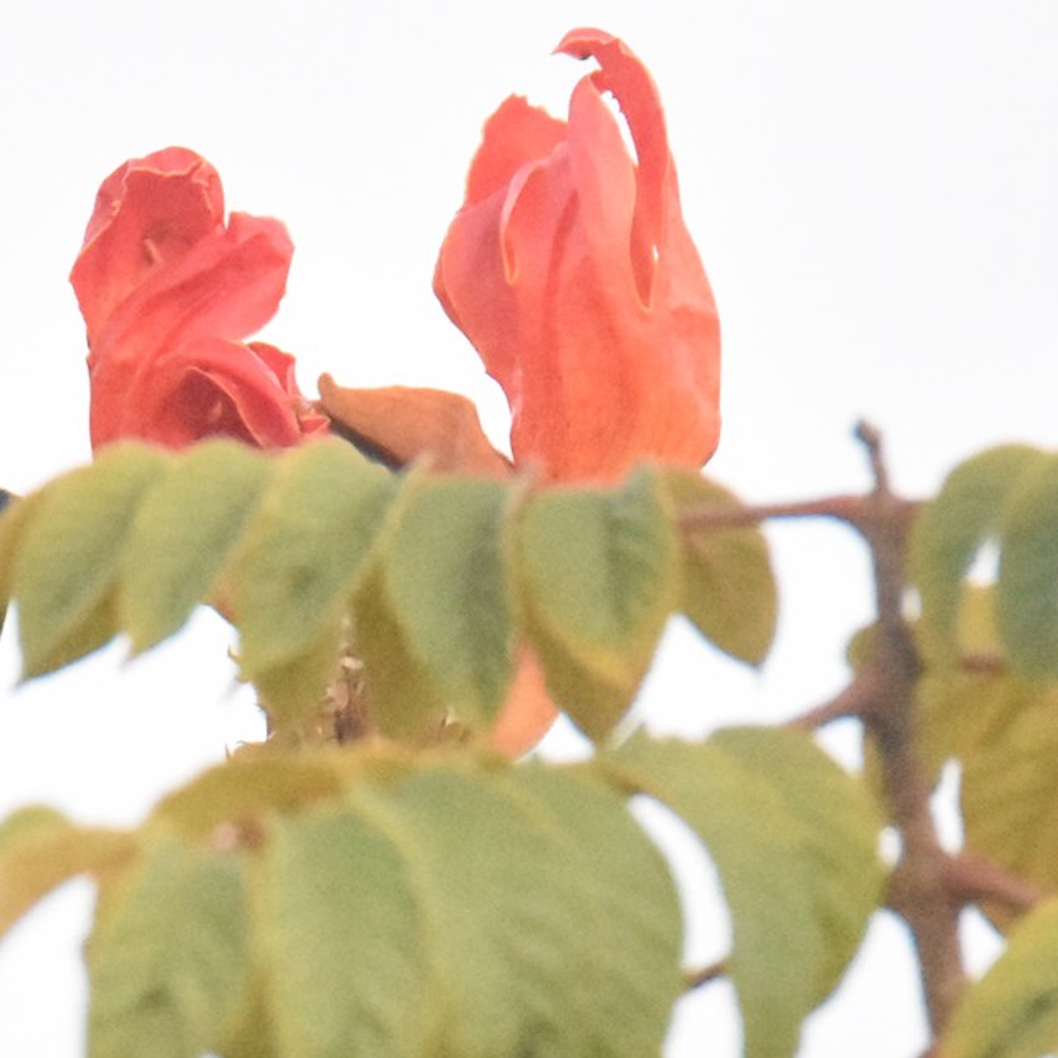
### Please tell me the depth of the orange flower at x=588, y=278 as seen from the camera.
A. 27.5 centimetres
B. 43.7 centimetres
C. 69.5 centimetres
C.

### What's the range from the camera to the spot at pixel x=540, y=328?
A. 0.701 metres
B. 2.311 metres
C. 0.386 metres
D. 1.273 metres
A.

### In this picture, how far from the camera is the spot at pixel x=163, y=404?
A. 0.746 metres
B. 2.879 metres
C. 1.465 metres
A.

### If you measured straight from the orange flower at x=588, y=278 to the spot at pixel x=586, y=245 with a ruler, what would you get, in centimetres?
0.6 centimetres

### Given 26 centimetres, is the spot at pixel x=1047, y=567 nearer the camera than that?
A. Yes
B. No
B.

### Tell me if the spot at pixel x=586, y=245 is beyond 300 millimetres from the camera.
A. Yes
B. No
A.

